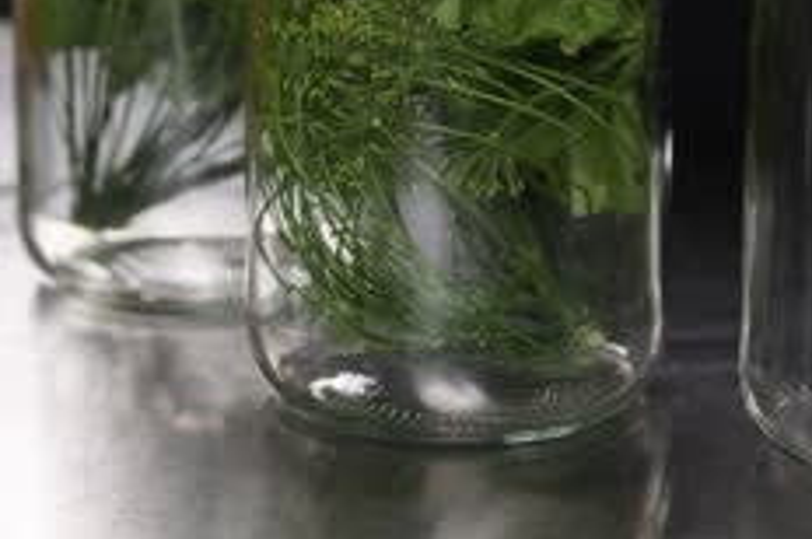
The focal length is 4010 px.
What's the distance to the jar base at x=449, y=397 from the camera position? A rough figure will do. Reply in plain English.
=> 91 centimetres.
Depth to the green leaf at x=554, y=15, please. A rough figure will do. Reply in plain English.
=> Maybe 88 centimetres.
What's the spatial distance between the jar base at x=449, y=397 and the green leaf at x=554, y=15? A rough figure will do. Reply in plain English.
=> 9 centimetres or so.
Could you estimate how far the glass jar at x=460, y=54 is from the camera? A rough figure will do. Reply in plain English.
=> Approximately 89 centimetres.
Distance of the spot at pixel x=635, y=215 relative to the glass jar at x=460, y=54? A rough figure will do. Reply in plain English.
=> Close to 7 centimetres.
